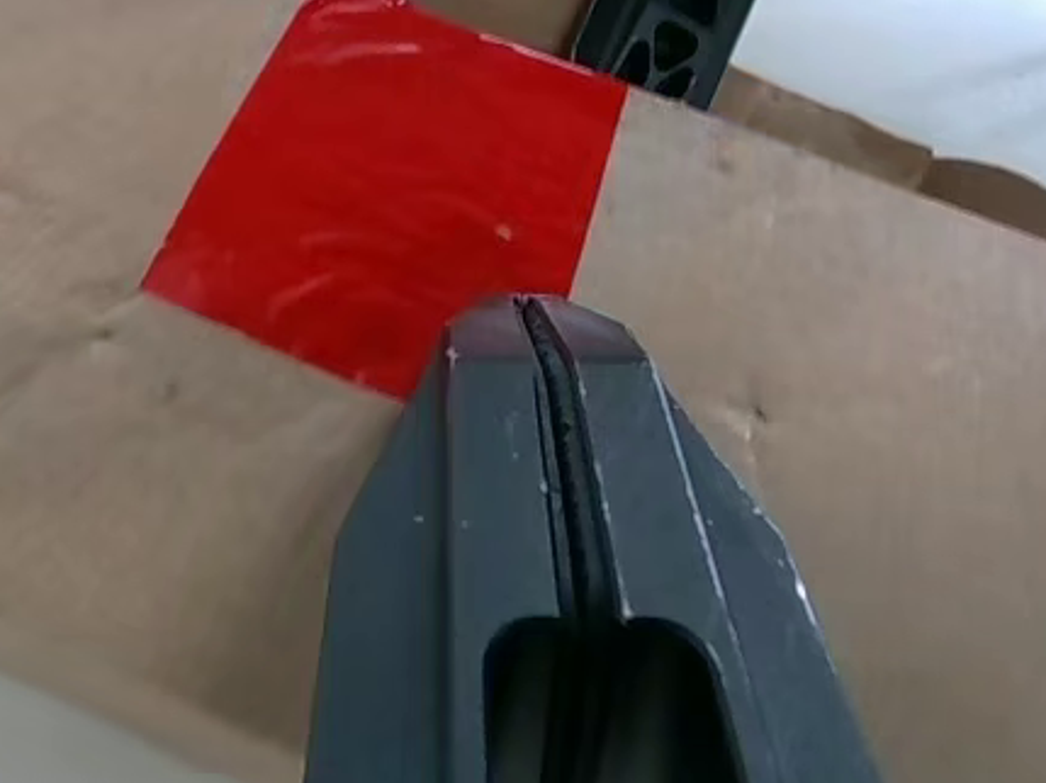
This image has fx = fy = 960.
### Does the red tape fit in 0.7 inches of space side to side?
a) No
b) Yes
a

